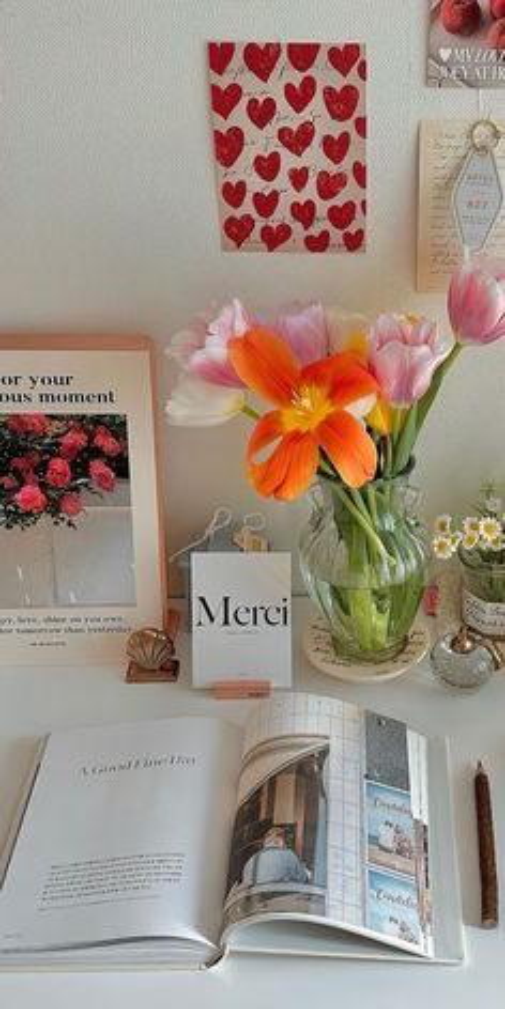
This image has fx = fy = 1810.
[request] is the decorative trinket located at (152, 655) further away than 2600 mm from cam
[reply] No
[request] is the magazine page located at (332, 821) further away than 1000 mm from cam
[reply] Yes
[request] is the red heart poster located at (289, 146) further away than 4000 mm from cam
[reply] No
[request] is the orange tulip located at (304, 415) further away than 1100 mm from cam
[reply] Yes
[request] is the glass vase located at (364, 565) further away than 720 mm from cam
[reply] Yes
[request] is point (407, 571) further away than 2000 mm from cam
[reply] No
